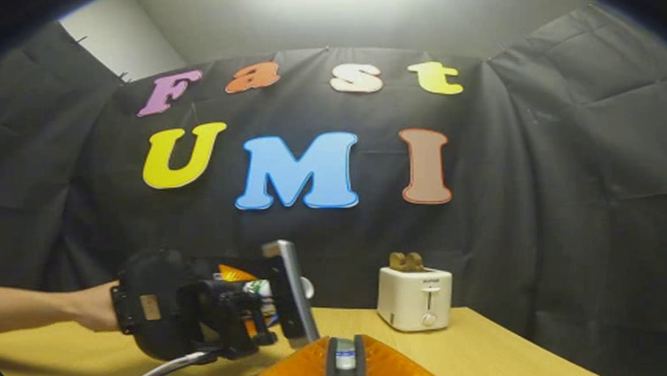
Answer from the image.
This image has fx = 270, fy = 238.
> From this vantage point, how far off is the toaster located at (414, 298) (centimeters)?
Roughly 51.3 centimeters from the viewpoint.
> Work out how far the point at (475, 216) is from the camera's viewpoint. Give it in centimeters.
78.6 centimeters or so.
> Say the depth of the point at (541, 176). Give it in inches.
The camera is 29.0 inches from the point at (541, 176).
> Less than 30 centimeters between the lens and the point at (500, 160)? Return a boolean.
false
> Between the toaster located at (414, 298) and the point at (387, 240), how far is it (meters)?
It comes to 0.270 meters.
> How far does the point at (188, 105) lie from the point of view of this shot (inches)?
Around 36.4 inches.
